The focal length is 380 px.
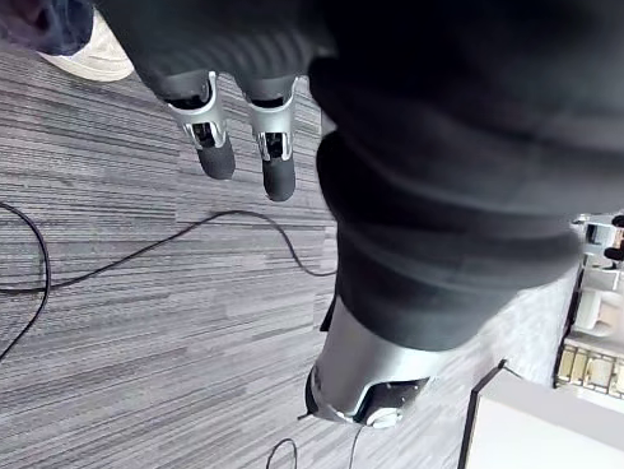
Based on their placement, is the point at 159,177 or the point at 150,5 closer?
the point at 150,5

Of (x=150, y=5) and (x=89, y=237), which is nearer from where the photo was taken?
(x=150, y=5)

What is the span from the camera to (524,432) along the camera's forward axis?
95.09 inches

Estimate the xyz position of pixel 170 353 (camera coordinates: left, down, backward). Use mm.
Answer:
(281, 239, -779)

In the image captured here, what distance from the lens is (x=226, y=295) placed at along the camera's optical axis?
86.0 cm

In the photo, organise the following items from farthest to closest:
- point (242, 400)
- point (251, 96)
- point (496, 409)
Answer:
point (496, 409) → point (242, 400) → point (251, 96)

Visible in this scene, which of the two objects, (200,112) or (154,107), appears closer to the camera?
(200,112)

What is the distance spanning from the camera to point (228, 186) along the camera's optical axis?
32.00 inches

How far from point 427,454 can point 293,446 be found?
134.2cm

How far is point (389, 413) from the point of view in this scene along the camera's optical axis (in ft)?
0.408

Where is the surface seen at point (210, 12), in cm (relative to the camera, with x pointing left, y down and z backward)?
(2.0, -4.5, -8.2)

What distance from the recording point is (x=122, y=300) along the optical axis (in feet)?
2.262

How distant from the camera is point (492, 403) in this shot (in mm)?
2537

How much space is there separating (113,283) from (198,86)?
63.8 cm

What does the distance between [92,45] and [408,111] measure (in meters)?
0.649

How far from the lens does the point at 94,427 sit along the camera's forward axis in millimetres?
690

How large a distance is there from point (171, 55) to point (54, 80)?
1.923ft

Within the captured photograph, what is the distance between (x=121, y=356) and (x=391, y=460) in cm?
151.2

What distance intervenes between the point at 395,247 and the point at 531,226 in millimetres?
23

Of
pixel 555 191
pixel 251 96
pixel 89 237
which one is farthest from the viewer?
pixel 89 237

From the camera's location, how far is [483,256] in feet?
0.212

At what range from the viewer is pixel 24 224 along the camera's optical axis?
563mm

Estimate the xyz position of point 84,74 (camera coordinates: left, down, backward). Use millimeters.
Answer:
(324, -228, -580)
